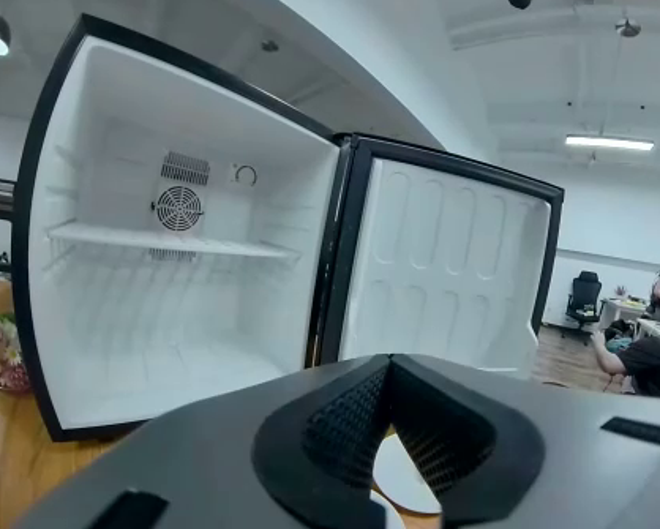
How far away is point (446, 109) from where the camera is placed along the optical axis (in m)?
1.950

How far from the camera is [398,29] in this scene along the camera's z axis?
1.309 metres

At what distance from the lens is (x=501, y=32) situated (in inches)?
52.39

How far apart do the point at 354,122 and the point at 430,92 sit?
199.9 centimetres

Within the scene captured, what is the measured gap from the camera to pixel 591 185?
2.448m

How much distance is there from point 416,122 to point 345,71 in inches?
31.24

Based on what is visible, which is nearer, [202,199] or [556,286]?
[202,199]

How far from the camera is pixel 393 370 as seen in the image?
100 mm

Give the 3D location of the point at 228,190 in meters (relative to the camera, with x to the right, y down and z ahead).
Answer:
(-0.217, -0.149, 0.485)

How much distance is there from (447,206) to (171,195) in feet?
1.594

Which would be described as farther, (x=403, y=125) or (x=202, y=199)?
(x=403, y=125)

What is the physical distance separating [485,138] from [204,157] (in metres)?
3.942

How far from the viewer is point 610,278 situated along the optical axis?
97.51 inches

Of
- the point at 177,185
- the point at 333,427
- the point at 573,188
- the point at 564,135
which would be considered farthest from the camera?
the point at 573,188

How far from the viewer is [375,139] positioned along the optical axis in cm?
34.4

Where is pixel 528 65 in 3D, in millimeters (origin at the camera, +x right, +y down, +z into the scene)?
(2178, -2330, 1572)

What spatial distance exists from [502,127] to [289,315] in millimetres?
4407

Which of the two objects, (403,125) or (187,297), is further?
(403,125)

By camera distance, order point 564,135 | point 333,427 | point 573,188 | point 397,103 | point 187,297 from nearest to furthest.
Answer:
point 333,427 < point 187,297 < point 397,103 < point 564,135 < point 573,188

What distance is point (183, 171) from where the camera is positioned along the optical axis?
418 mm

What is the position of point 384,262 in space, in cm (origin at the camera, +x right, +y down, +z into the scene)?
(8.6, -0.2, 37.5)

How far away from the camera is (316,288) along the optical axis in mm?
413

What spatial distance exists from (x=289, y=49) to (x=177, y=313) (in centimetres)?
289.8
